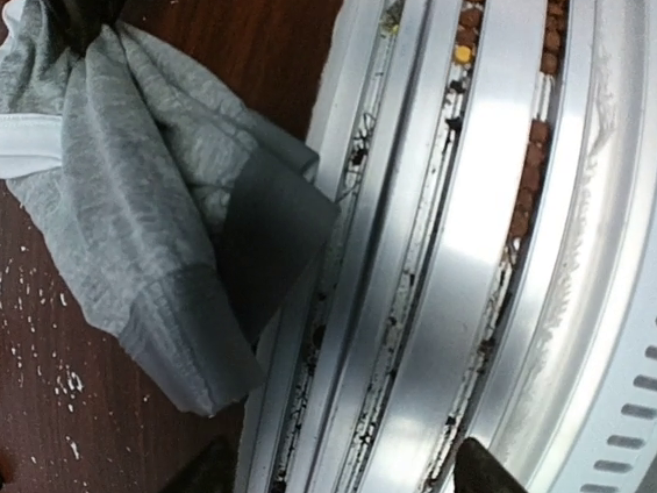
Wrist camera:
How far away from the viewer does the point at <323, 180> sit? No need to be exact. About 0.13 meters.
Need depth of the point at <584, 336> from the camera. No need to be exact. About 0.11 meters.
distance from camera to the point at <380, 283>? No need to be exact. About 0.13 meters.
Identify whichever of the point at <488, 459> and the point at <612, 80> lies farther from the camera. The point at <612, 80>.
